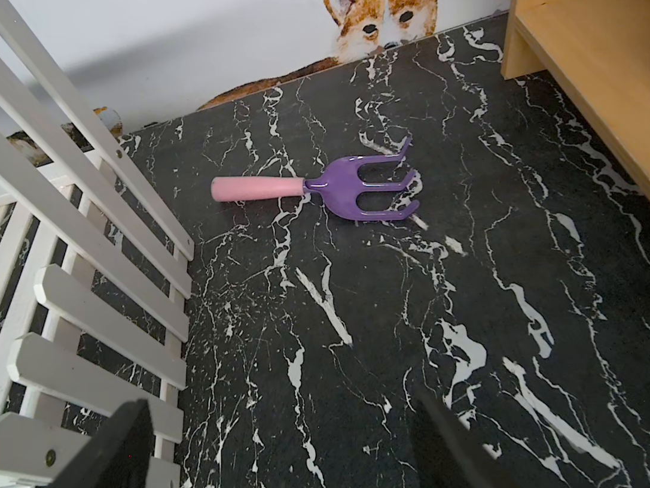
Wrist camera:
Horizontal alignment with the purple-and-pink toy fork requires moving which way, left or right?
A: right
B: left
A
Report the distance the purple-and-pink toy fork lies ahead of the fingertips along the gripper's heading.
A: 174 mm
B: 102 mm
C: 296 mm
C
